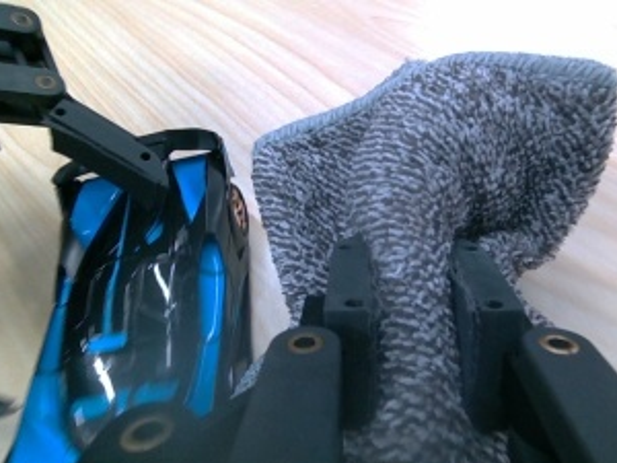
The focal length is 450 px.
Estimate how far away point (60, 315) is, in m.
0.15
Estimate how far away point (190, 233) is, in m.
0.16
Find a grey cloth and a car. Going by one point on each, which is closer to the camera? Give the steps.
Grey cloth: at (463, 153), depth ≈ 8.6 cm
Car: at (142, 365), depth ≈ 13.2 cm
Compare the depths: 8.6 < 13.2
Closer to the camera: grey cloth
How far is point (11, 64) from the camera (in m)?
0.13
